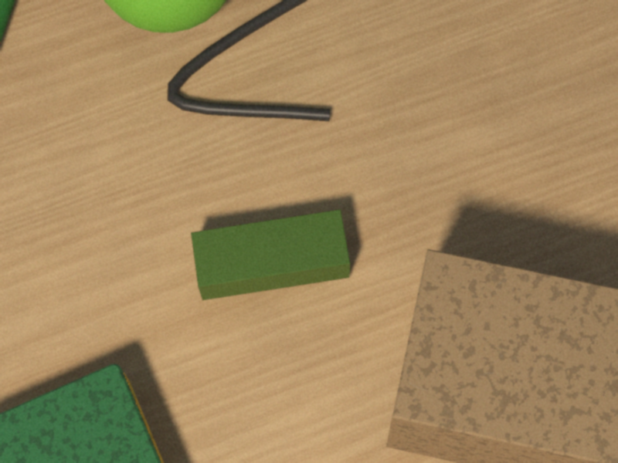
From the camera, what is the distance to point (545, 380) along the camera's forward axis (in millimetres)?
512

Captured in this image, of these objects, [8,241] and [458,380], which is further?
[8,241]

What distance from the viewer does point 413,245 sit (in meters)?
0.601

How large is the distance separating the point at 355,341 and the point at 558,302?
102mm

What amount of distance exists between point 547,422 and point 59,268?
0.230 metres

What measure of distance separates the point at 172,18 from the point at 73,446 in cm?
19.5

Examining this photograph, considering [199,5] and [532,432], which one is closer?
[532,432]

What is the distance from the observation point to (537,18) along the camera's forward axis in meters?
0.637

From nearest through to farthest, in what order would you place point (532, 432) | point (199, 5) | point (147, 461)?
point (532, 432) < point (147, 461) < point (199, 5)

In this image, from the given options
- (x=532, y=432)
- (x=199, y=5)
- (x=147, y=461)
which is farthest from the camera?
(x=199, y=5)

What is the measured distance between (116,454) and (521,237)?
204 millimetres

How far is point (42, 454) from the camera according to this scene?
54.5cm

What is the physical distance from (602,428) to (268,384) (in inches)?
5.89

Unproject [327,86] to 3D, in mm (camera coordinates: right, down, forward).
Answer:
(9, -68, 627)

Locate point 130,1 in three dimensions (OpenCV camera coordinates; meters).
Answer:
(-0.079, -0.103, 0.594)

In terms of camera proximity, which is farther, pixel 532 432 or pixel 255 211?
pixel 255 211

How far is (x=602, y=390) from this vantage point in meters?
0.511

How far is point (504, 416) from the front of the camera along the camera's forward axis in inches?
20.00

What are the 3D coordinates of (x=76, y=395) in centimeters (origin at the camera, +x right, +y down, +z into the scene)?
(-9.7, 6.8, 55.3)

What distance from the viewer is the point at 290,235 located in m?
0.580

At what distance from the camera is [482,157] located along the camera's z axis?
614 mm

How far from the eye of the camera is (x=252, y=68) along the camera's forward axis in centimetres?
63.1

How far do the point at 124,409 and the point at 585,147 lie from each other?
0.241 m
